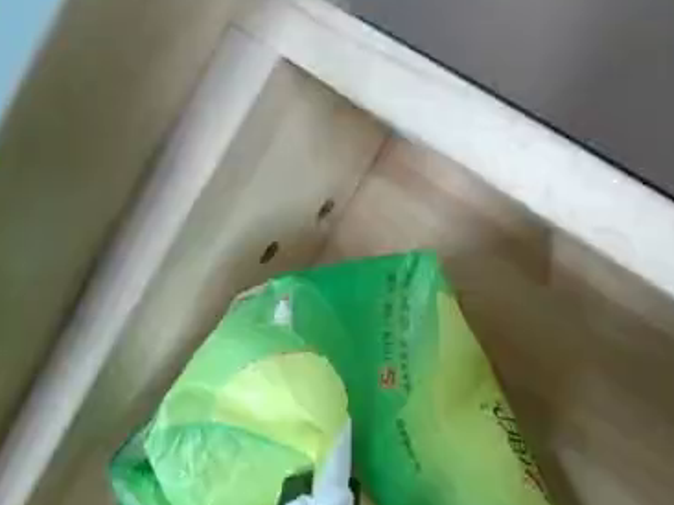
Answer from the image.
**Report the depth value at the green-and-yellow tissue packet seen at 382,424. Tell me briefly.**
About 6.1 in.

**Which is nearest the camera out of point 374,231 and point 511,489? Tell me briefly.**
Closer: point 511,489

**Determine whether point 313,474 or point 518,257 is closer to the camera. Tell me briefly.**
It looks like point 313,474 is nearer.

**Does the camera see point 107,402 at a greater distance than point 558,153? Reply YES or NO.**
YES

